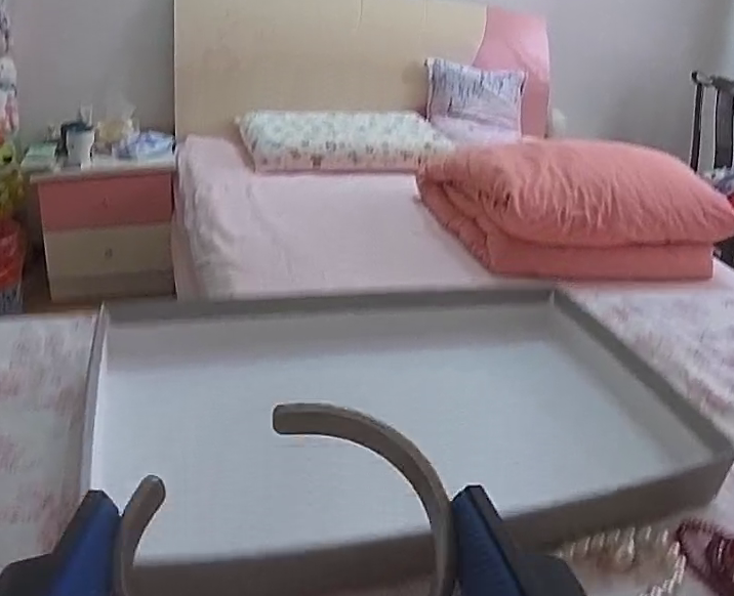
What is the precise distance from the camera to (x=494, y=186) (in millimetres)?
1341

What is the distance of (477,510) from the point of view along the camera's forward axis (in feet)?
0.34

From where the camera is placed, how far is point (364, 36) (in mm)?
2189

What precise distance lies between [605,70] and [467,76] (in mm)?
859

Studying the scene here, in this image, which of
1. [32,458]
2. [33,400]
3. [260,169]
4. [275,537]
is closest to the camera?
[275,537]

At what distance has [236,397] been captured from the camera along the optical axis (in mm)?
351

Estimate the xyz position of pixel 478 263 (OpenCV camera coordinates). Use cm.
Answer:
(25.1, -7.9, 140.5)

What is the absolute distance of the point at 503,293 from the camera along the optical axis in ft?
1.50

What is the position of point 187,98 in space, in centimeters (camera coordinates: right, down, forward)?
(-61.2, -70.8, 206.8)

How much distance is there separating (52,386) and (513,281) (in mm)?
1134

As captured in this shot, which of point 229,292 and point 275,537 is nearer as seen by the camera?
point 275,537

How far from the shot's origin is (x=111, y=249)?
1.92 m

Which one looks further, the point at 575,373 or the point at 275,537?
the point at 575,373

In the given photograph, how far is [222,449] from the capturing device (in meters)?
0.31

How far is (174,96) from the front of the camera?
6.693 ft

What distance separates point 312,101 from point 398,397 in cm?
201.9

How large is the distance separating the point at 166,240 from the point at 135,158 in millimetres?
289
